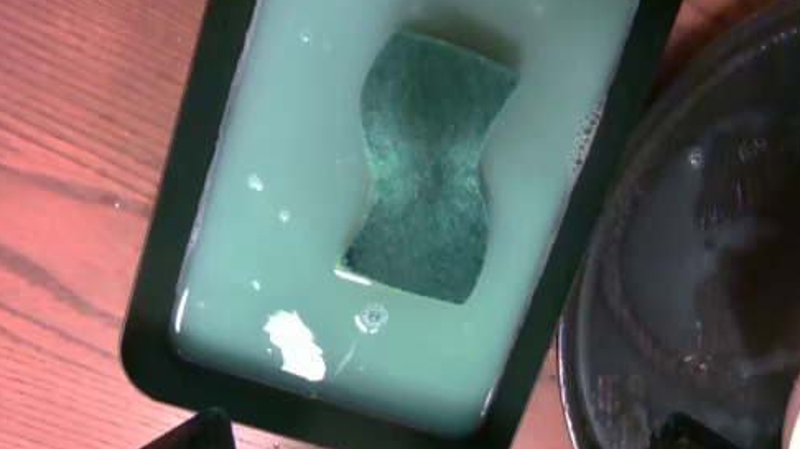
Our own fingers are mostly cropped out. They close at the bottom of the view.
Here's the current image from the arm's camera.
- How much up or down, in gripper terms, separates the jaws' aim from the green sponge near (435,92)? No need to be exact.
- 3 cm up
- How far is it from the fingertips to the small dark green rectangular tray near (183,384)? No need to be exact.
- 22 cm
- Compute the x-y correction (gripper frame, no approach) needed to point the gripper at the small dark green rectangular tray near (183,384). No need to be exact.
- 13 cm left, 11 cm down
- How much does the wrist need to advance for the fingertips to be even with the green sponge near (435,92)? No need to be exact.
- 18 cm
